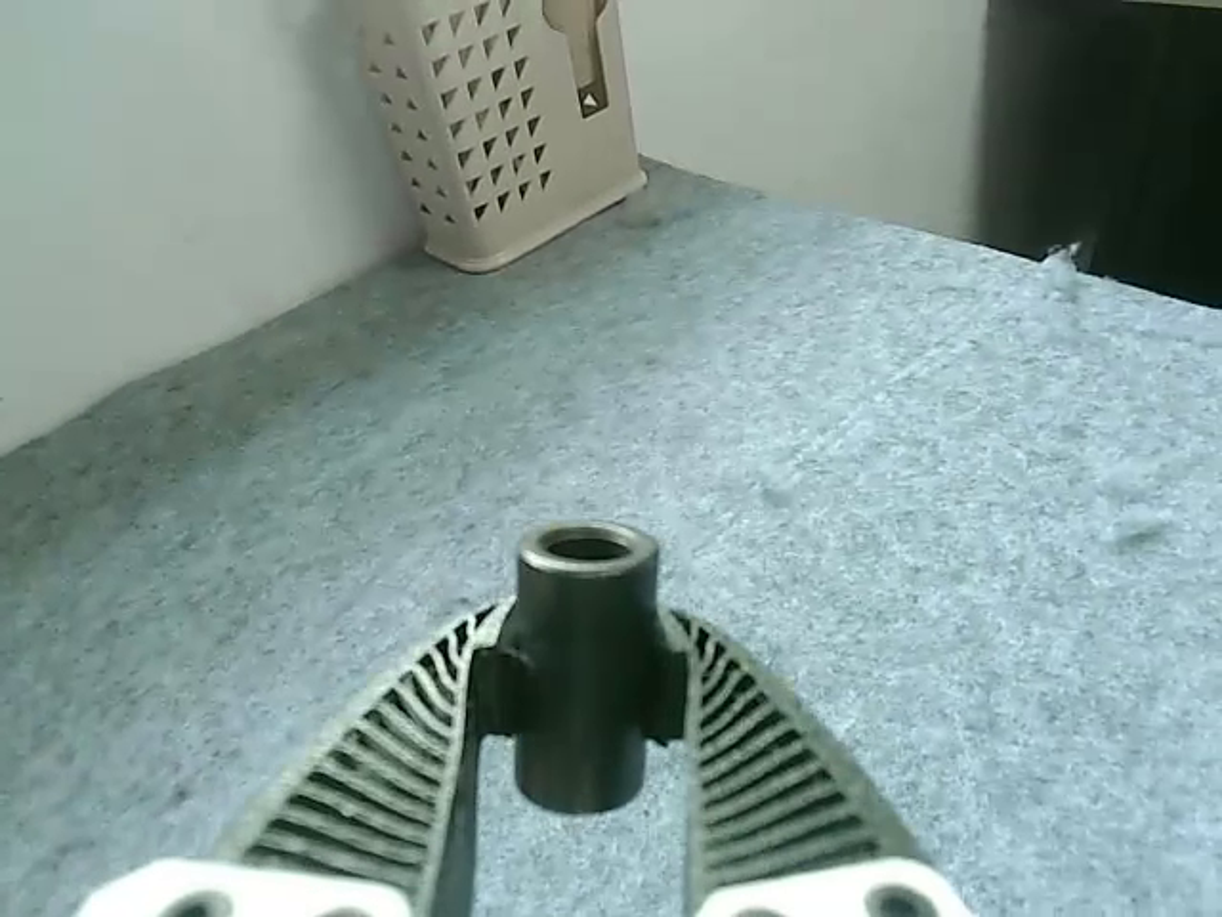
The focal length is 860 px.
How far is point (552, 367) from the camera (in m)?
0.42
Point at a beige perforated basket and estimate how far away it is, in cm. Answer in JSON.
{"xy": [505, 115], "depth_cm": 46.8}
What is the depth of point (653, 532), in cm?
32.4
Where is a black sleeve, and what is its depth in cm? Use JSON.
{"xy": [583, 575], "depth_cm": 10.3}
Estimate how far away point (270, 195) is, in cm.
46.8
